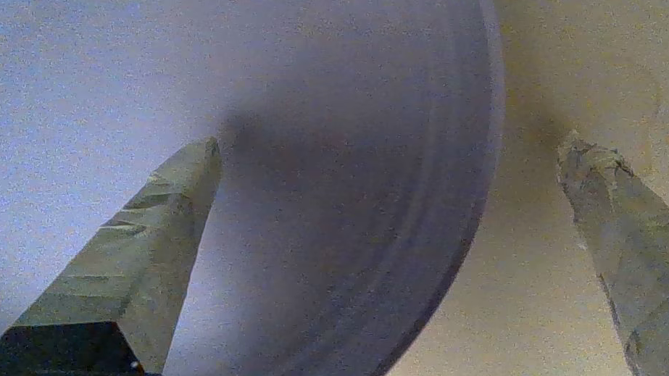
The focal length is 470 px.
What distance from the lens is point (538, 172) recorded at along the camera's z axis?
131mm

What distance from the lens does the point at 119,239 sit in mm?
89

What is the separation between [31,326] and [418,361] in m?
0.090

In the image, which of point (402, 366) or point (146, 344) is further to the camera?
point (402, 366)

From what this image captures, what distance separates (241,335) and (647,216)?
0.342 feet

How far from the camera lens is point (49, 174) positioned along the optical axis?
150 mm

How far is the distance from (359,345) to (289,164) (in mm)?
56

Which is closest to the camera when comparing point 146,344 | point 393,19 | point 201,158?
point 146,344

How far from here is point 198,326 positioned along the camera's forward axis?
135 mm

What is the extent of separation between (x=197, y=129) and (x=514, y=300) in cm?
10.8

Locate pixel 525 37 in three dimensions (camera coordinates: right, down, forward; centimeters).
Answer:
(6.0, -4.7, 14.0)

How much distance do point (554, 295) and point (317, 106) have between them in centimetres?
8.8

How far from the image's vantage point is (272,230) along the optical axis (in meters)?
0.139

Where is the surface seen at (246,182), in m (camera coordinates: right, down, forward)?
(-0.027, -0.002, 0.143)

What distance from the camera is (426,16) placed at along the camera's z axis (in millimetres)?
137

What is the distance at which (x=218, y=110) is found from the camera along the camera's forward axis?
0.488 ft

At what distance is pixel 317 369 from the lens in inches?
4.89

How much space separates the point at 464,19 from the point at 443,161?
0.137ft

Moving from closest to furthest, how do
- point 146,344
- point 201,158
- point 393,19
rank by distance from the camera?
point 146,344 < point 201,158 < point 393,19

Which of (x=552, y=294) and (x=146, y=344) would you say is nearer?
(x=146, y=344)

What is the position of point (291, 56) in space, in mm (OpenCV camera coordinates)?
(-13, -42, 147)

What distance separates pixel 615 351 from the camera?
11.9cm

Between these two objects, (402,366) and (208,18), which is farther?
(208,18)
